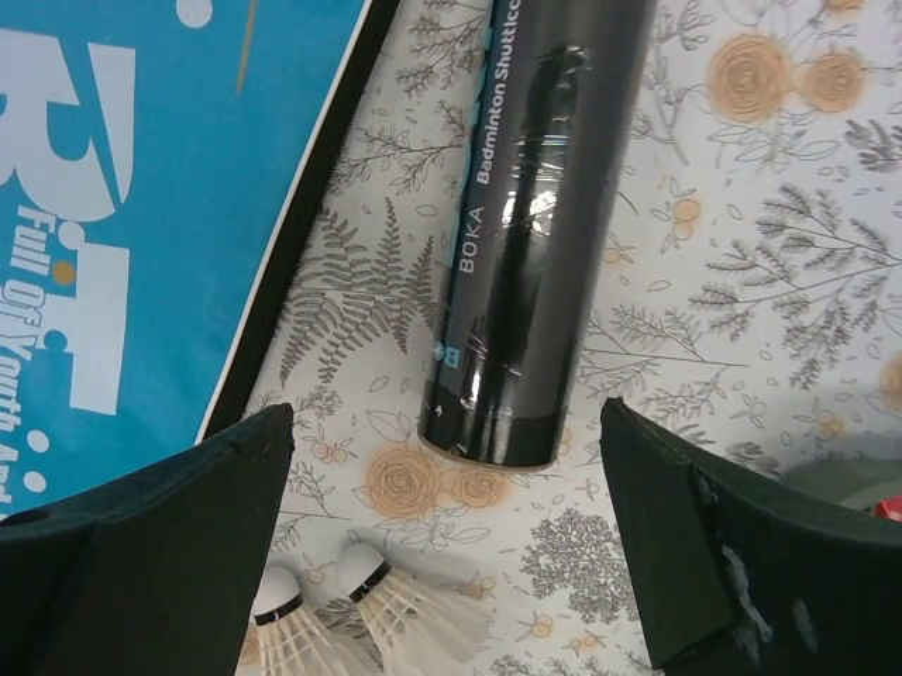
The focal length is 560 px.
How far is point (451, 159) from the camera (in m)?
0.27
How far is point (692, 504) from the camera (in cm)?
9.3
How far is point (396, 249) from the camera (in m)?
0.28
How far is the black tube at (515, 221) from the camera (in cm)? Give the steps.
True size ~ 5.9 cm
Edge pixels: (459, 210), (603, 239)
Size in the image = sqrt((603 - 459)**2 + (239 - 210)**2) = 147 px
Distance from the camera = focal length * true size / size in the image = 560 * 5.9 / 147 = 22.5 cm
